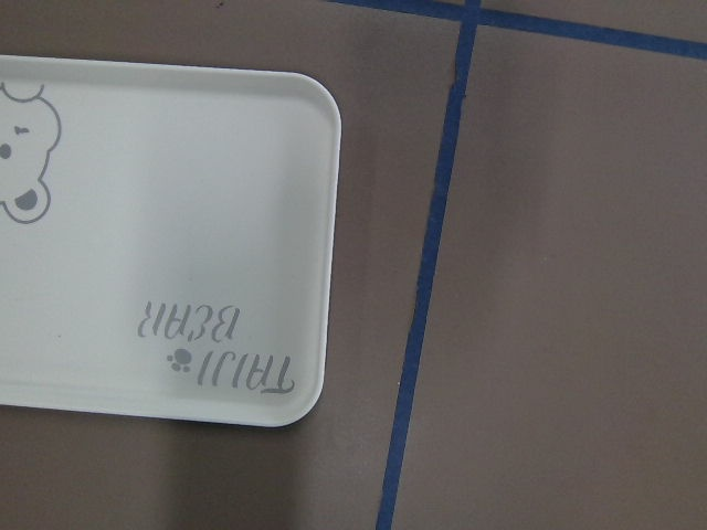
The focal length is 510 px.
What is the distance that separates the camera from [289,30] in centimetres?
32.6

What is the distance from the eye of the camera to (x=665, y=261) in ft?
1.080

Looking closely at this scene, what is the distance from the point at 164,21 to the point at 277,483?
1.018ft

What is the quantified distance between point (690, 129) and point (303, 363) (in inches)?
11.46

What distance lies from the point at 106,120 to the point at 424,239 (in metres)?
0.220

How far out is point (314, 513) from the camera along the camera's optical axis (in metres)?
0.340

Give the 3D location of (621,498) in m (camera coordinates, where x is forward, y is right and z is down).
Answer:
(0.337, 0.176, 0.156)

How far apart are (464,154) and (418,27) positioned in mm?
86

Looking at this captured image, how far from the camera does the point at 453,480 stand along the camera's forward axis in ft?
1.108

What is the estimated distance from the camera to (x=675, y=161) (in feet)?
1.070

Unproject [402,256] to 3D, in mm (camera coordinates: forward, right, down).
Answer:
(331, 31, -4)

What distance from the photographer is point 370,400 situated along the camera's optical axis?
33.6 cm

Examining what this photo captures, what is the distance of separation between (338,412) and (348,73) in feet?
0.723

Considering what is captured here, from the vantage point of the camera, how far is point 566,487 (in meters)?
0.337

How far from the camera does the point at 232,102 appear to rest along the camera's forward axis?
0.328m

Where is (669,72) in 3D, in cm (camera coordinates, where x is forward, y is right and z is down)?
(32.4, 20.0, -12.2)

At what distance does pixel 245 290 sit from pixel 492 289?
16.0 cm

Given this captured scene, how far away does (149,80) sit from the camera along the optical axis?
1.073 feet
